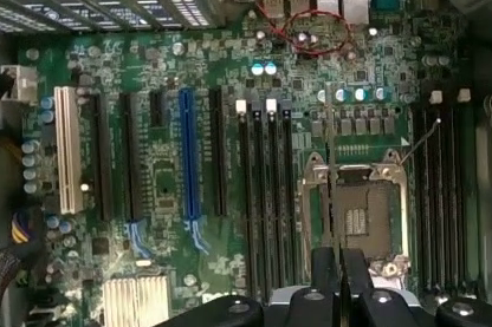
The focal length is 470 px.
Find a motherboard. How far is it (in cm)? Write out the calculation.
Position in the image: (185, 151)
Edges: (26, 194), (460, 137)
Size in the image = sqrt((460 - 26)^2 + (194 - 137)^2) = 438 px
Physical size: about 31.0 cm
Distance = focal length * physical size / size in the image = 470 * 31.0 / 438 = 33.3 cm
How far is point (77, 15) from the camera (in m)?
0.280
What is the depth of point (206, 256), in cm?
33.4
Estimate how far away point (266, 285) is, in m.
0.336
